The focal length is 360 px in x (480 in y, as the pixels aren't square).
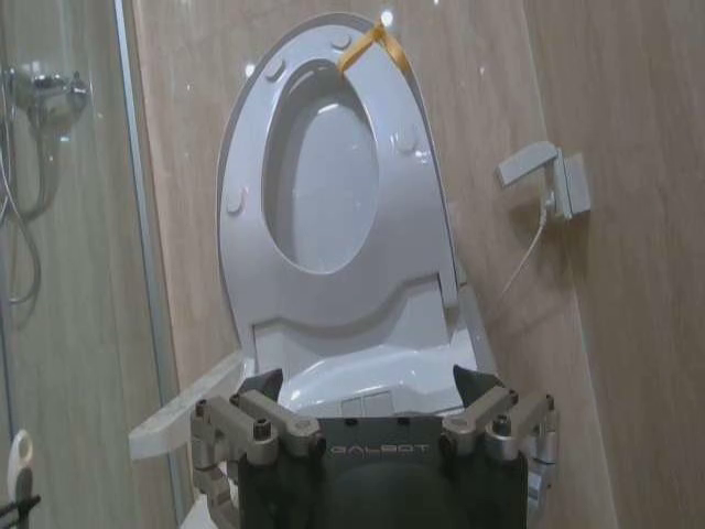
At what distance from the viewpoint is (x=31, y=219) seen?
1.06m

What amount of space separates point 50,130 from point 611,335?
151.3 centimetres

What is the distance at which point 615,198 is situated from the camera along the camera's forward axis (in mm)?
591

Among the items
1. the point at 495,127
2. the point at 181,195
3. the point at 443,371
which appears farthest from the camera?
the point at 181,195

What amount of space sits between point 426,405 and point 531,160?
18.60 inches

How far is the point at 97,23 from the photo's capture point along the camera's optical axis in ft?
3.40

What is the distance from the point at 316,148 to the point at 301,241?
0.14 meters

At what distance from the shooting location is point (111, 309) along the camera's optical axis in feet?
3.09

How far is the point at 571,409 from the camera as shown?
2.398 feet

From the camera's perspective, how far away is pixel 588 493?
27.78 inches

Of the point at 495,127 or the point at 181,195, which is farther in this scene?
the point at 181,195

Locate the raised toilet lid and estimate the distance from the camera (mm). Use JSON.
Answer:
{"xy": [325, 183], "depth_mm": 647}

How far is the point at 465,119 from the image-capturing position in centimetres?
84.8

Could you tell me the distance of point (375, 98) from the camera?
1.905 ft

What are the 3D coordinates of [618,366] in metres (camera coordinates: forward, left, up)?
(0.663, -0.496, -0.137)

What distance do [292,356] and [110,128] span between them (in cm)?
85.9

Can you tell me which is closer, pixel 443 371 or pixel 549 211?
pixel 443 371

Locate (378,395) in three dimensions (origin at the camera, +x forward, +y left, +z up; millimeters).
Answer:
(482, -31, -127)
